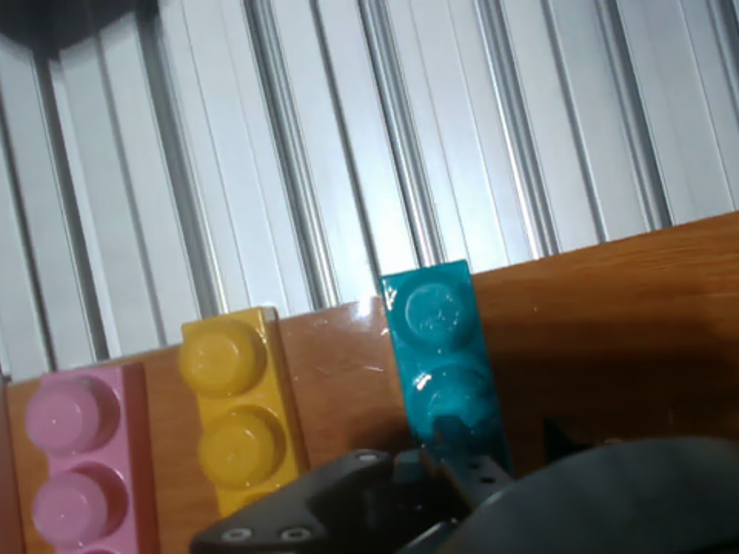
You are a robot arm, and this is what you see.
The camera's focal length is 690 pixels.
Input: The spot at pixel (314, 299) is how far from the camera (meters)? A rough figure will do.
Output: About 0.28 m from the camera.
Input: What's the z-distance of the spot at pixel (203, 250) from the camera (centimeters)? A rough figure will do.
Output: Somewhere near 28 cm.
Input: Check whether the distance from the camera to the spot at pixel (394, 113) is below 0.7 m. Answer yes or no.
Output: yes
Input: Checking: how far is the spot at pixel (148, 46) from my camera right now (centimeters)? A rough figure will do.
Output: Somewhere near 29 cm.
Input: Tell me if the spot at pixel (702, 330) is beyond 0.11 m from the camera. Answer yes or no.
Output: yes
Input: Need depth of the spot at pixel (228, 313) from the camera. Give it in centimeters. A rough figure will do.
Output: 26 cm.
